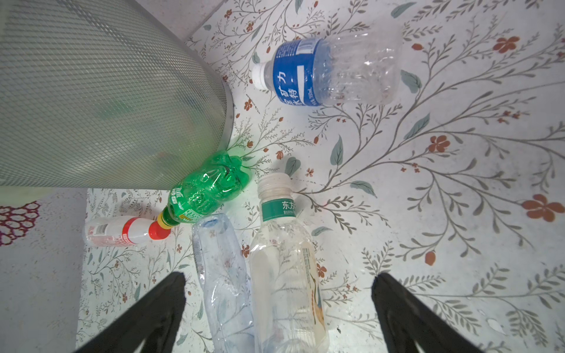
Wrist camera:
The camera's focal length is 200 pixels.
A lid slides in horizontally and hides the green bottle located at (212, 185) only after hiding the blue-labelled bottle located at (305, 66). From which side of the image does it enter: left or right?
Right.

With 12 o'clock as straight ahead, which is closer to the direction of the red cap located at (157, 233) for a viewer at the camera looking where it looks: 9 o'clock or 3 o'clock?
9 o'clock.

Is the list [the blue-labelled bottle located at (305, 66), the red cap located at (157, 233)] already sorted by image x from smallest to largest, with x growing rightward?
No.

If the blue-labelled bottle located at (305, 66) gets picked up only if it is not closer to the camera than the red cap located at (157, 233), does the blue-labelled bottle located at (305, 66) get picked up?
No.

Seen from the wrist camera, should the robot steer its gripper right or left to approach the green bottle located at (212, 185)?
Left.

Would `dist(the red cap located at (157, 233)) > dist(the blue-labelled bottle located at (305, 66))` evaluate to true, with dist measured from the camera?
Yes.

